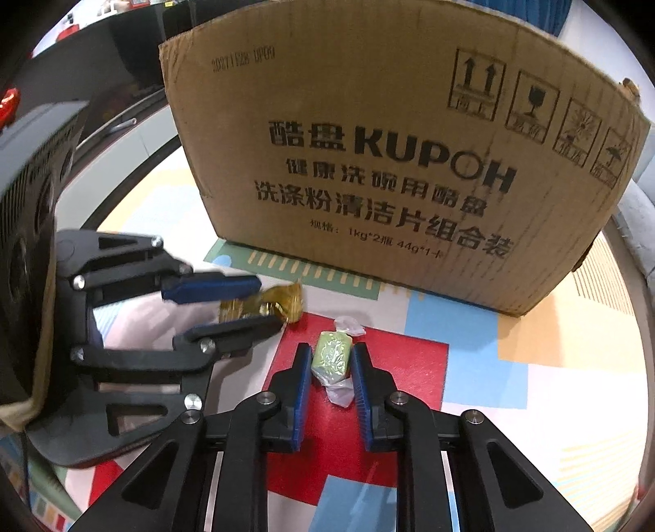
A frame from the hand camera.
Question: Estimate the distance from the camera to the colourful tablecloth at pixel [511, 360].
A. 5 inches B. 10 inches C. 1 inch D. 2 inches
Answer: A.

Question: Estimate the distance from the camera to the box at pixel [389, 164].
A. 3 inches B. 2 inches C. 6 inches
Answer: A.

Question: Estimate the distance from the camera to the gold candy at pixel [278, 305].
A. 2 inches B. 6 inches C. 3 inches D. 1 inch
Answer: B.

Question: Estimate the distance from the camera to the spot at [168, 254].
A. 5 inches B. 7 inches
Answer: A.

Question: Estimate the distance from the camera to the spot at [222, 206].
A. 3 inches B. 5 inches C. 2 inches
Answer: B.

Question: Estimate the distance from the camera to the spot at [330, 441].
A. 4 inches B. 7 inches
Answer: A.

